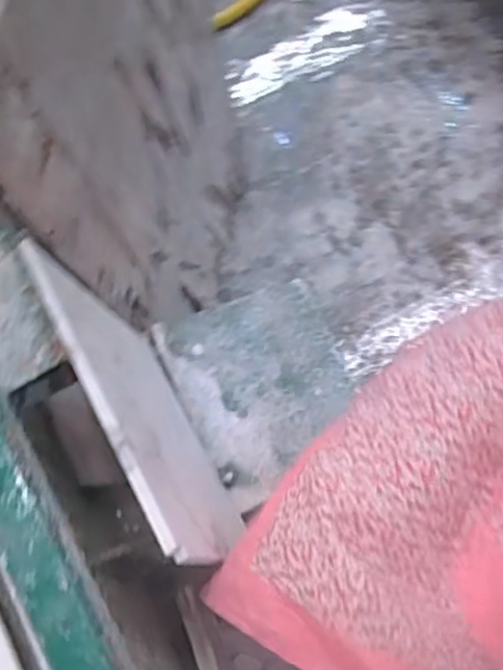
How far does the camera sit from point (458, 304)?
4.221ft

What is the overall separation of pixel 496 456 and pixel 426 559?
9.9 cm

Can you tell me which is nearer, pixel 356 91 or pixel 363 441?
pixel 363 441

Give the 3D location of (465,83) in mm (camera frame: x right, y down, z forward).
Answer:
(441, -517, 1439)

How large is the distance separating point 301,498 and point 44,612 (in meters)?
0.211

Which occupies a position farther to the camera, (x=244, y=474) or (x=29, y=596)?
(x=244, y=474)

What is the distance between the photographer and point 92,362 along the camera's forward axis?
0.574 meters

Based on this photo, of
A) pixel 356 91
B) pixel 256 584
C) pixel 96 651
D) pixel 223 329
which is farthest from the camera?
pixel 356 91

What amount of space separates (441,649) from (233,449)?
1.311 ft

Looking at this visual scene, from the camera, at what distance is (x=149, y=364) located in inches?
32.96

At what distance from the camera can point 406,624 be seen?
0.478 metres

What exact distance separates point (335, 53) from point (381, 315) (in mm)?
579

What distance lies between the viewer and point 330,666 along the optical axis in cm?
49.6

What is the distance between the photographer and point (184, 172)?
1.076m

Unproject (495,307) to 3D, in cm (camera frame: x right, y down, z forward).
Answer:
(20.6, -2.3, 58.6)

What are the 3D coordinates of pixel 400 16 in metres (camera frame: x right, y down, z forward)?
(0.315, -0.672, 1.482)

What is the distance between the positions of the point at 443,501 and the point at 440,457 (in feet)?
0.111

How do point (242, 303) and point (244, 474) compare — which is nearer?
point (244, 474)

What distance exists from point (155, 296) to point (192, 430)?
0.846 ft

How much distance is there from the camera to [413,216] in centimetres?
133.5

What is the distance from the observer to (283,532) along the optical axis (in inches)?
21.57

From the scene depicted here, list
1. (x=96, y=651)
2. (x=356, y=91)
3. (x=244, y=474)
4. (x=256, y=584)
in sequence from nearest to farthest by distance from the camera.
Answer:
(x=96, y=651)
(x=256, y=584)
(x=244, y=474)
(x=356, y=91)

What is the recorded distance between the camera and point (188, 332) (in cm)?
91.7
